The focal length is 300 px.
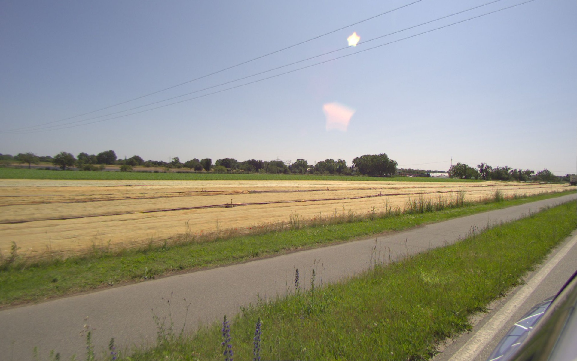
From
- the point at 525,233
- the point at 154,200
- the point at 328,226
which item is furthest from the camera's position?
the point at 154,200

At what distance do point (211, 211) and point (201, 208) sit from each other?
208cm

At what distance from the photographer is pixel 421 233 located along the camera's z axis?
33.9ft

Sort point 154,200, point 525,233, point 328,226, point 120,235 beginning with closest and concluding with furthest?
point 525,233 → point 120,235 → point 328,226 → point 154,200

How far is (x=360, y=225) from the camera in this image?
10.8 metres

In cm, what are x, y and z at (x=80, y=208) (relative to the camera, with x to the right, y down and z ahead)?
(-1220, 182, 1788)

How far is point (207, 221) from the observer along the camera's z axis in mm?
12218

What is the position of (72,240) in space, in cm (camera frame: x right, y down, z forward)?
(-606, 174, 854)

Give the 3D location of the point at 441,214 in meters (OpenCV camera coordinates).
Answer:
(7.60, 1.77, 14.50)

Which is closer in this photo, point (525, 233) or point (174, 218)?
point (525, 233)

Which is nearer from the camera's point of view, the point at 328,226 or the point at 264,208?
the point at 328,226

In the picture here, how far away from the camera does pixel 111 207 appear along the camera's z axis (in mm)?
18589

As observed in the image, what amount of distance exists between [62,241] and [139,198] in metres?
17.9

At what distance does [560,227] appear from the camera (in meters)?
8.09

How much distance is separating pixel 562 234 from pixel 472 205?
43.8ft

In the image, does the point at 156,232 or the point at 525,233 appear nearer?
the point at 525,233

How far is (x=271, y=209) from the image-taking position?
17120 millimetres

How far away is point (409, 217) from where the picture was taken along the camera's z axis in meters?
13.2

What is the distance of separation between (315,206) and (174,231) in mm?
10965

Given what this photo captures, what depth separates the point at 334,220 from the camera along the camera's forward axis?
11.2 meters

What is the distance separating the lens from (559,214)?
11804 mm

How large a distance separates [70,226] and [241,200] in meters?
12.2

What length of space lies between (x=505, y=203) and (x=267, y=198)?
700 inches
